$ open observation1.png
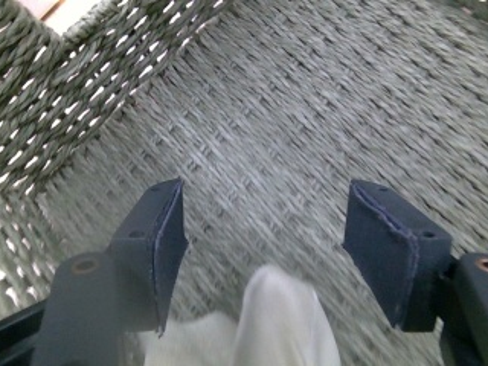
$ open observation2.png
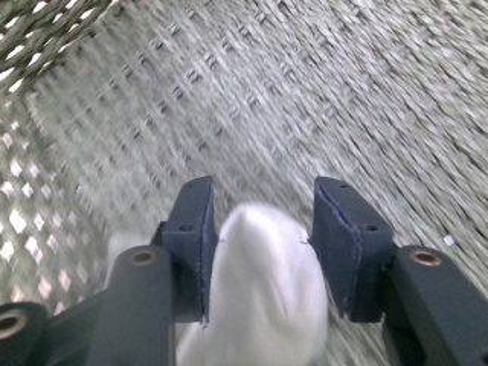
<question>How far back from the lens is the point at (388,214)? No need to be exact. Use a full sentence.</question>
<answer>From the lens, the point at (388,214) is about 6 in away.</answer>
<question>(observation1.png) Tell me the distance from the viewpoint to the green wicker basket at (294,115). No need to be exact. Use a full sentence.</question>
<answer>The green wicker basket at (294,115) has a depth from the camera of 7 in.</answer>
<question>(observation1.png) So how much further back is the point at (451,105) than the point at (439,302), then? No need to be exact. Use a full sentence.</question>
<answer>The difference in camera distance, the point at (451,105) minus the point at (439,302), is 4 in.</answer>
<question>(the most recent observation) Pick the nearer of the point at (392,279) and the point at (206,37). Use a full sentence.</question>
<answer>Between the point at (392,279) and the point at (206,37), the one closer to the camera is the point at (392,279).</answer>
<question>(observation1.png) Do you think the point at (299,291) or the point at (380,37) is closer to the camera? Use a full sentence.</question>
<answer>The nearer to the camera, of the point at (299,291) and the point at (380,37), is the point at (299,291).</answer>
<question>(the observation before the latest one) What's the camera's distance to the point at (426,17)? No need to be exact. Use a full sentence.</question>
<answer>Seen from the camera, the point at (426,17) lies at a depth of 7 in.</answer>
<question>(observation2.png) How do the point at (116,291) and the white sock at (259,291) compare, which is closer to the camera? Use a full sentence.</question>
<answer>Of the white sock at (259,291) and the point at (116,291), the one nearer the lens is the point at (116,291).</answer>
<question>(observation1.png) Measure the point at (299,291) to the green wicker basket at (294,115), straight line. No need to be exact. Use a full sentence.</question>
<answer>Measured point to point, the point at (299,291) and the green wicker basket at (294,115) are 4 in apart.</answer>
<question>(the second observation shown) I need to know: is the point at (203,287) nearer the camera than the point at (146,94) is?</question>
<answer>yes</answer>
